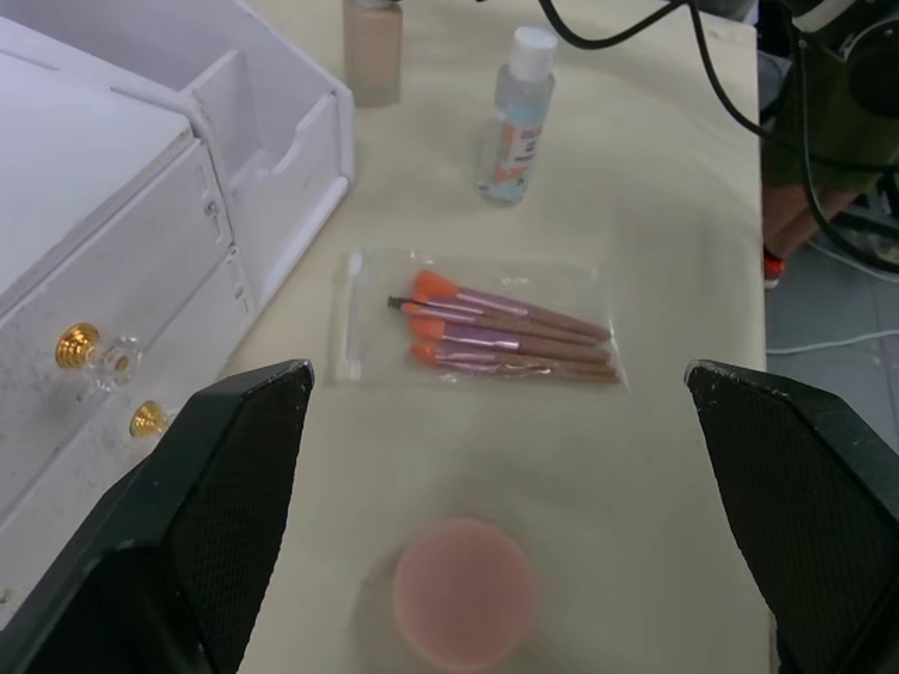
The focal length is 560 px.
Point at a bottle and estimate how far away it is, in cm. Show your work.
Location: (526, 83)
Endpoints: (495, 202), (538, 29)
Size in the image = sqrt((538 - 495)^2 + (202 - 29)^2) = 178 px
Physical size ≈ 10.2 cm
Distance = focal length * physical size / size in the image = 560 * 10.2 / 178 = 32.1 cm
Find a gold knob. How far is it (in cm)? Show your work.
Location: (79, 340)
Endpoints: (62, 367), (89, 324)
Size in the image = sqrt((89 - 62)^2 + (367 - 324)^2) = 51 px
Physical size ≈ 1.4 cm
Distance = focal length * physical size / size in the image = 560 * 1.4 / 51 = 15.4 cm
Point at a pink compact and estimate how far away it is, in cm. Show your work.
Location: (464, 582)
Endpoints: (394, 596), (535, 596)
Size in the image = 535 - 394 = 141 px
Physical size ≈ 5.5 cm
Distance = focal length * physical size / size in the image = 560 * 5.5 / 141 = 21.8 cm
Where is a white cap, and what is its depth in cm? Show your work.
Location: (535, 45)
Endpoints: (527, 80), (539, 28)
Size in the image = sqrt((539 - 527)^2 + (80 - 28)^2) = 53 px
Physical size ≈ 2.8 cm
Distance = focal length * physical size / size in the image = 560 * 2.8 / 53 = 29.6 cm
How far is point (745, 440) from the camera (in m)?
0.08
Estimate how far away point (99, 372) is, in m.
0.17
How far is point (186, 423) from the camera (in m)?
0.07
